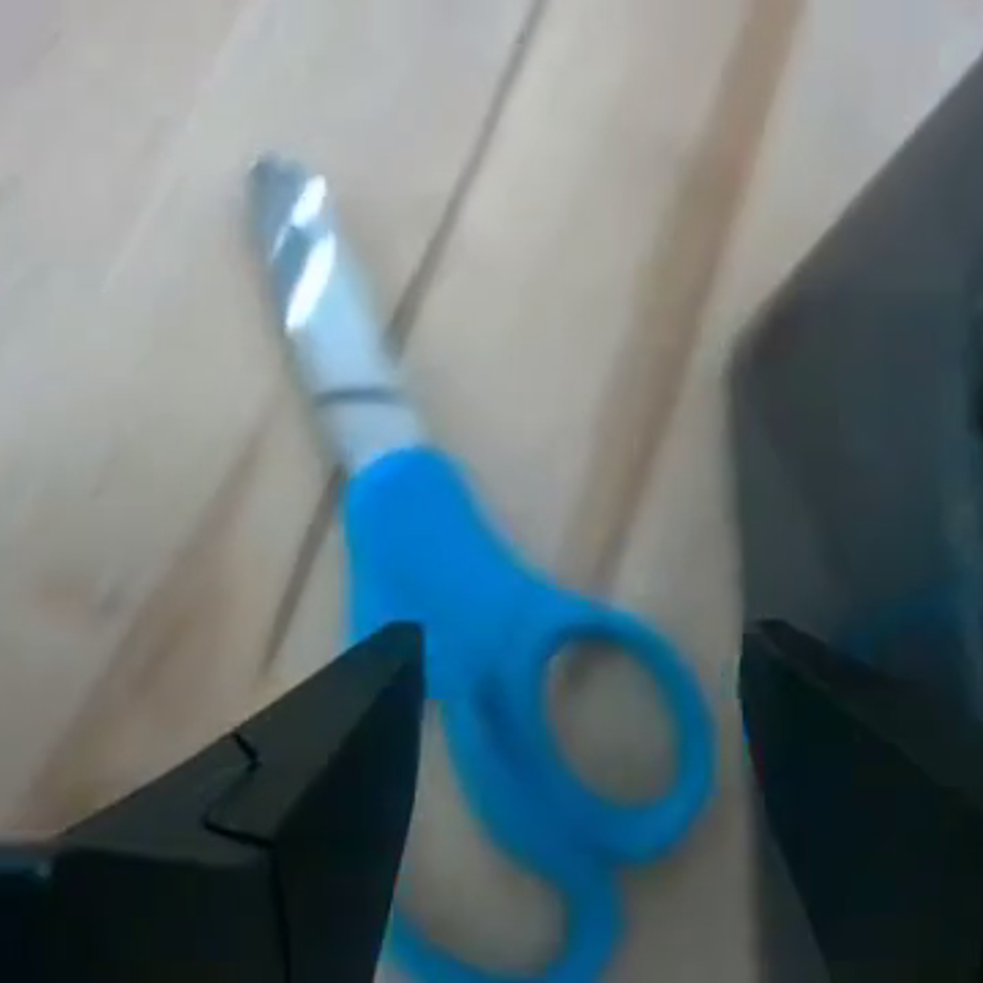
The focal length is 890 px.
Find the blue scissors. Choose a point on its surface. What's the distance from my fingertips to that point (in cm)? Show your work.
Where the fingertips would meet: pixel (591, 655), depth ≈ 11.0 cm
Blue scissors: pixel (438, 574), depth ≈ 12.8 cm
Ahead = object depth - fingertip depth = 12.8 - 11.0 = 1.8 cm
Right of the fingertips ≈ -2.0 cm
Down from the fingertips ≈ -0.8 cm
Total distance = √(ahead² + right² + down²) = √(1.8² + (-2.0)² + (-0.8)²) = 2.8 cm
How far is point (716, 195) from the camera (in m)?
0.157
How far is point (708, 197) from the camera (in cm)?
15.7
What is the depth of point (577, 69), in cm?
15.7
